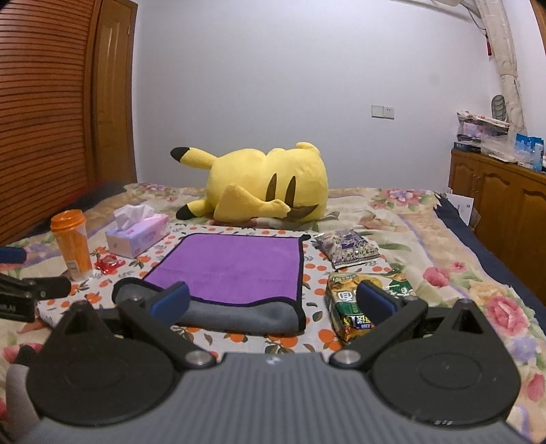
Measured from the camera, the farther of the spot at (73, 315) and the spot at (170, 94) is the spot at (170, 94).
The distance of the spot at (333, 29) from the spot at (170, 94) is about 1355 mm.
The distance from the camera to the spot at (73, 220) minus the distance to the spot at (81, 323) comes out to 308 mm.
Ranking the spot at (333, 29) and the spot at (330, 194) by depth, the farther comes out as the spot at (333, 29).
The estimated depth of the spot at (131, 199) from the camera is 926 mm.
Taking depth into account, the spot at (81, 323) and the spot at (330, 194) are 1020 mm apart.
